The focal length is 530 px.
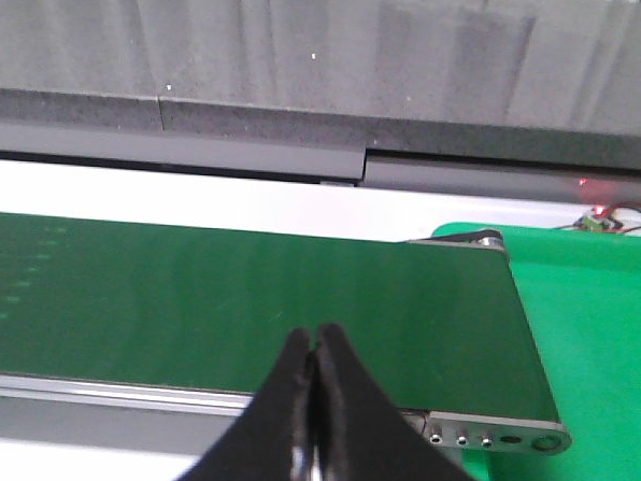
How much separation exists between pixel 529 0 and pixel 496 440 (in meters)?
0.875

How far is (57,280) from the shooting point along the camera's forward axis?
14.44 inches

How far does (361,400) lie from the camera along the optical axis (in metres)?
0.083

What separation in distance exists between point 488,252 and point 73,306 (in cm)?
30.4

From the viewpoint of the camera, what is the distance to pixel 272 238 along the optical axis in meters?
0.414

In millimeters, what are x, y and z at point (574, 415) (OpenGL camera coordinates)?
(181, -125, -389)

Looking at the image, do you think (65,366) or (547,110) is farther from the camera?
(547,110)

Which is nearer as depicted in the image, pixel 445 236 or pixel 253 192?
pixel 445 236

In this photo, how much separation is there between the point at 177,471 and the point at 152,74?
0.421 meters

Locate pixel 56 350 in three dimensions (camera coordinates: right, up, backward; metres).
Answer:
(-0.160, -0.066, -0.322)

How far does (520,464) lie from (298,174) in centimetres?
36.7

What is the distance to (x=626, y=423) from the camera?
387mm

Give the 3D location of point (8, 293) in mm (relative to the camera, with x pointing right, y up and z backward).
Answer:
(-209, -35, -355)

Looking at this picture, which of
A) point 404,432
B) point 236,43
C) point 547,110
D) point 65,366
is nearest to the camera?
point 404,432

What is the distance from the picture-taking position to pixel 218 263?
0.390 meters

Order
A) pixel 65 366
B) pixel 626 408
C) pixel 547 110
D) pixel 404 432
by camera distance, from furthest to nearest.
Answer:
pixel 547 110 > pixel 626 408 > pixel 65 366 > pixel 404 432

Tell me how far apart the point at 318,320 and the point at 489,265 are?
0.143 meters

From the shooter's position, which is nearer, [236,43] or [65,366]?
[65,366]

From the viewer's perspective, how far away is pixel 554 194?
0.603 meters

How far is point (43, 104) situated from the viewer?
21.56 inches

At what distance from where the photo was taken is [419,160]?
60.0 cm

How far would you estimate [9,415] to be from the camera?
1.165ft

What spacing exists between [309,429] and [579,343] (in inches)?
16.74
